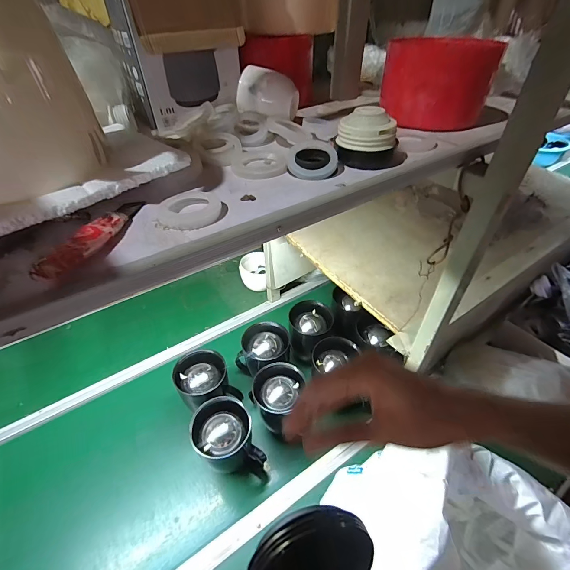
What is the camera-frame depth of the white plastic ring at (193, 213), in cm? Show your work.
Edge pixels: (156, 218), (223, 206)
True span across the line of sight: about 6.4 cm
Span in pixels = sqrt((223 - 156)^2 + (218 - 206)^2) = 68 px
Focal length: about 310 px
Depth = focal length * true span / span in pixels = 310 * 6.4 / 68 = 29.2 cm
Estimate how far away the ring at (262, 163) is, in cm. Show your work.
Edge pixels: (231, 166), (286, 164)
True span across the line of sight: about 6.6 cm
Span in pixels = sqrt((286 - 231)^2 + (166 - 164)^2) = 55 px
Depth = focal length * true span / span in pixels = 310 * 6.6 / 55 = 37.2 cm
